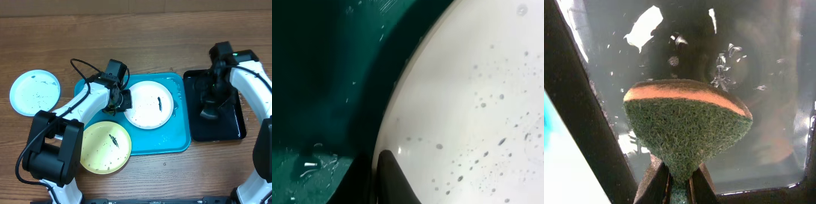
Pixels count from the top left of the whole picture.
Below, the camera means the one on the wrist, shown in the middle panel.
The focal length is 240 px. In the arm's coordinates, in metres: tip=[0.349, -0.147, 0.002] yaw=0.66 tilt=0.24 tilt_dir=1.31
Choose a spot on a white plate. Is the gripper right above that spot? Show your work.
White plate: at (507, 90)
Where the gripper would land: (369, 155)
Offset right in the image ≈ 0.058 m
Offset up in the image ≈ 0.024 m
Image right, in the arm's axes = (cos(yaw), sin(yaw)) = (cos(0.66), sin(0.66)) = (0.790, 0.613)
Image up, in the arm's axes = (-sin(yaw), cos(yaw)) = (-0.613, 0.790)
Move = offset right × image right + offset up × image up = 0.058 × (0.790, 0.613) + 0.024 × (-0.613, 0.790) = (0.031, 0.055) m
Target = tip + move = (0.349, -0.147) + (0.031, 0.055) = (0.380, -0.092) m
Distance to move = √(0.031² + 0.055²) = 0.063 m
Lined up (within 0.02 m)? 0.063 ≥ 0.02, so no
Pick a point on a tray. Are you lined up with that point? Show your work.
Tray: at (507, 75)
Where the gripper would land: (369, 155)
Offset right in the image ≈ 0.057 m
Offset up in the image ≈ 0.031 m
Image right, in the arm's axes = (cos(yaw), sin(yaw)) = (cos(0.66), sin(0.66)) = (0.790, 0.613)
Image up, in the arm's axes = (-sin(yaw), cos(yaw)) = (-0.613, 0.790)
Move = offset right × image right + offset up × image up = 0.057 × (0.790, 0.613) + 0.031 × (-0.613, 0.790) = (0.026, 0.059) m
Target = tip + move = (0.349, -0.147) + (0.026, 0.059) = (0.375, -0.088) m
Distance to move = √(0.026² + 0.059²) = 0.064 m
Lined up (within 0.02 m)? 0.064 ≥ 0.02, so no
